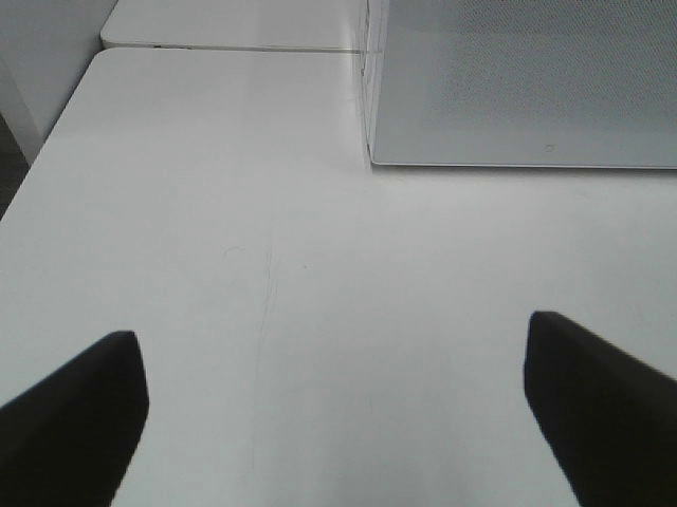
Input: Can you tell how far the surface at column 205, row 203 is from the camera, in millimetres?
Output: It's roughly 505mm from the lens.
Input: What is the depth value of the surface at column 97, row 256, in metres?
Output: Maybe 0.457m.
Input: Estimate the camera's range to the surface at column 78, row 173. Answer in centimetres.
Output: 52.8cm from the camera.
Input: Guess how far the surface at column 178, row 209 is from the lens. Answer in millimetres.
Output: Somewhere near 498mm.
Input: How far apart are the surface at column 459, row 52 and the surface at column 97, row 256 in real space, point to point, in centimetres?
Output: About 35.4cm.
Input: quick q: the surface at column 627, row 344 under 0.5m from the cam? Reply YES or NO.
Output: YES
